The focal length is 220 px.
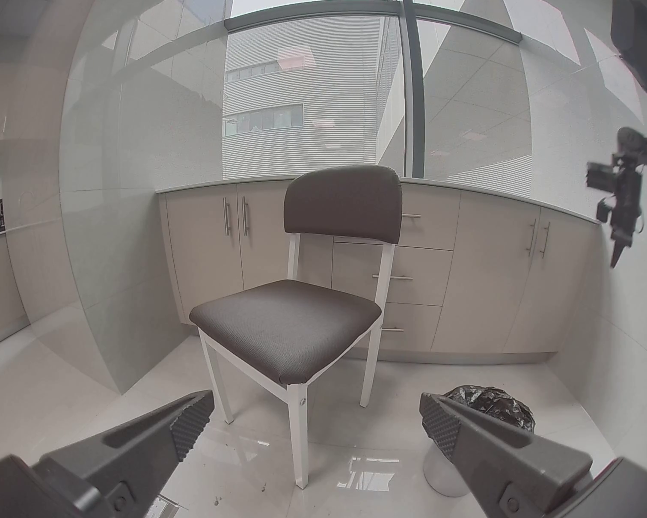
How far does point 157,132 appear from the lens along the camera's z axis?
0.791 m

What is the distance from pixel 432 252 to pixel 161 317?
1.219 m

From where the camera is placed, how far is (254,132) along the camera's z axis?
1299 mm

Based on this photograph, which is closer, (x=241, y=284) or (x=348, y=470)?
(x=348, y=470)

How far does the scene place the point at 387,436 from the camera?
57.4 centimetres

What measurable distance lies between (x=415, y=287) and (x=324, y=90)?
1231 mm

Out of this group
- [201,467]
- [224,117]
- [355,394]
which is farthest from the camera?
[224,117]

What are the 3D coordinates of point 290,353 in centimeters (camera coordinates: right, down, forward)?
(-5.5, 15.5, 34.2)

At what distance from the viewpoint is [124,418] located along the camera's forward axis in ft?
1.621

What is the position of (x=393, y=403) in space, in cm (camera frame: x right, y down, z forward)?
(27.7, 54.5, 72.0)

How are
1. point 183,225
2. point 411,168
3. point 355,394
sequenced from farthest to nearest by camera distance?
point 411,168
point 183,225
point 355,394

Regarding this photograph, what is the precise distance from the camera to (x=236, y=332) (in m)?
0.390

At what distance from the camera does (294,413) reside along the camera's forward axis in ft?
1.112

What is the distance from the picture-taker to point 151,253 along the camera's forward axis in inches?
32.76

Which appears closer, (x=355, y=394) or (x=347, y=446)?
(x=347, y=446)

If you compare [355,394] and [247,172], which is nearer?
[355,394]

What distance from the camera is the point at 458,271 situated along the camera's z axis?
0.773 m

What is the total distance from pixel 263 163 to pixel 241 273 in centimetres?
80.5

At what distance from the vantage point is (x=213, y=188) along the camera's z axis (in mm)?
813

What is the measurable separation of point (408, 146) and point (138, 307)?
5.073 ft

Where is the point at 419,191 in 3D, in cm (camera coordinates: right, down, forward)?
(32.8, -23.6, 72.5)

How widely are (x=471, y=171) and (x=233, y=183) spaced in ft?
4.132

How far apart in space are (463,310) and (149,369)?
4.636ft
